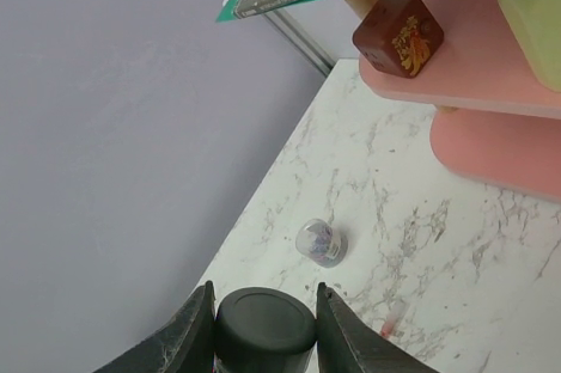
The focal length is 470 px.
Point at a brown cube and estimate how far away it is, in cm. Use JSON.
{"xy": [400, 34], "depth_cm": 43.2}
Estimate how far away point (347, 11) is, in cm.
77.8
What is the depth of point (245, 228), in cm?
92.8
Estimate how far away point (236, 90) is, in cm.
93.5
